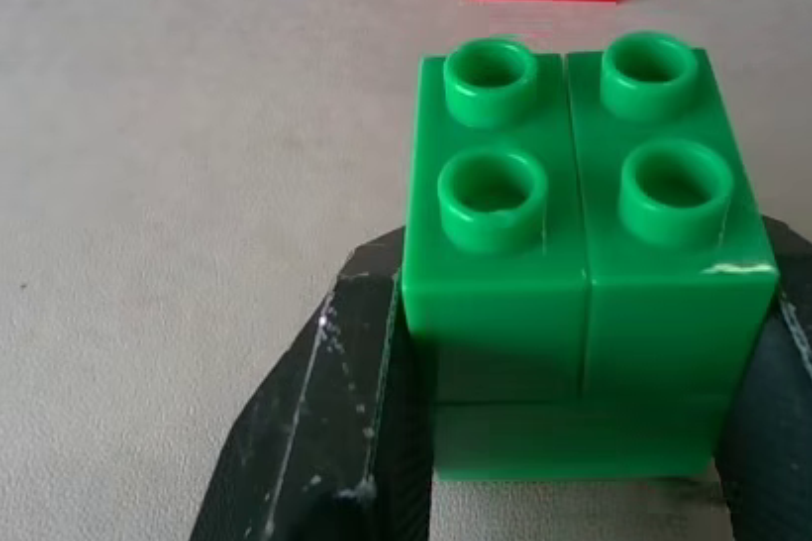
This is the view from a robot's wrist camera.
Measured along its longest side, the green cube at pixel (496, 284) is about 4 cm.
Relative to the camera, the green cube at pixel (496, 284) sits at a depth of 7 cm.
